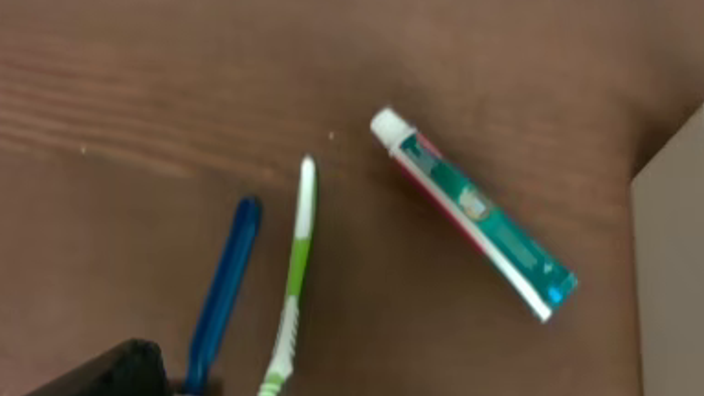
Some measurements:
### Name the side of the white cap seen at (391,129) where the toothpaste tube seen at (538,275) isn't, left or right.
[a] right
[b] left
[b] left

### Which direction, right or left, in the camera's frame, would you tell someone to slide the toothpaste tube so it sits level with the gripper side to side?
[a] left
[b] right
[a] left

